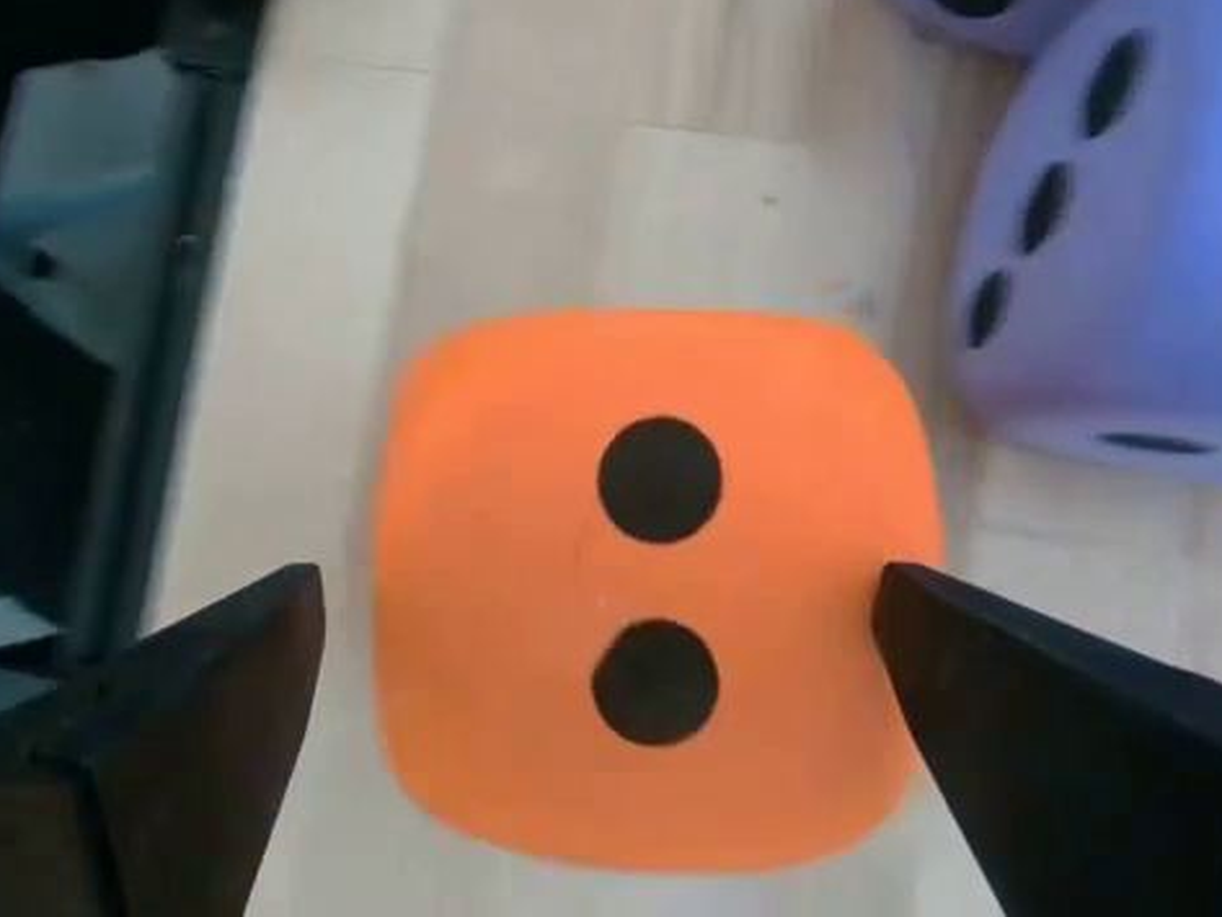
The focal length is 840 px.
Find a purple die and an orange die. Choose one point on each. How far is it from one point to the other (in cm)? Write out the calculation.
Purple die: at (1140, 300), depth ≈ 12.6 cm
Orange die: at (652, 680), depth ≈ 11.0 cm
Gap in the image plane ≈ 9.3 cm
Depth gap = 12.6 − 11.0 = 1.6 cm
Distance = √(gap in the image plane² + depth gap²) = √(9.3² + 1.6²) = 9.4 cm
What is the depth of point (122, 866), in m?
0.063
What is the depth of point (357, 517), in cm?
20.2
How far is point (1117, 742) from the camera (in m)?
0.068
